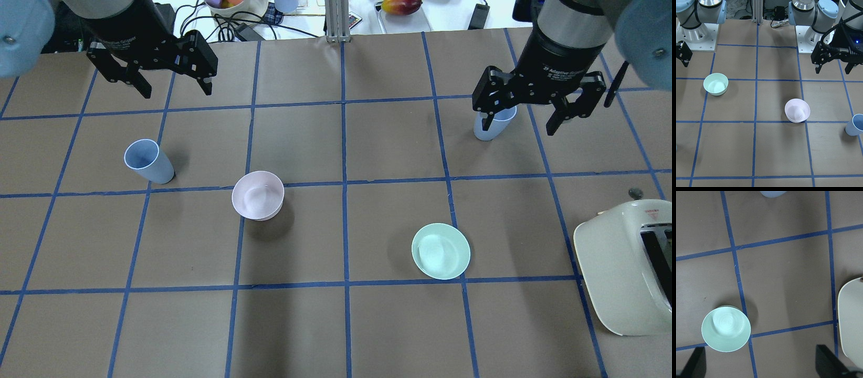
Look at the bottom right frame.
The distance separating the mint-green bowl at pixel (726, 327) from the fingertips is 0.332 m.
